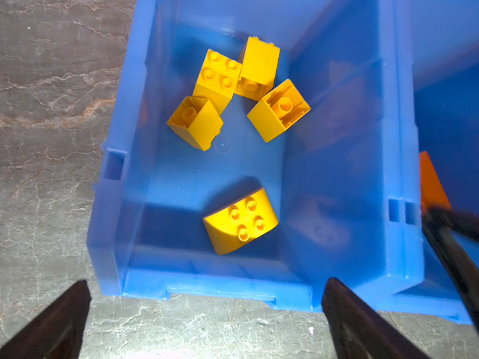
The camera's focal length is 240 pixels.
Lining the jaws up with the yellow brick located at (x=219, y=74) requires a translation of 1.4 cm to the right and 5.7 cm up.
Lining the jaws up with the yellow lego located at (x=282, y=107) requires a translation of 7.0 cm to the right and 3.1 cm up.
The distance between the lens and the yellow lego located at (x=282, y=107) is 20.9 cm.
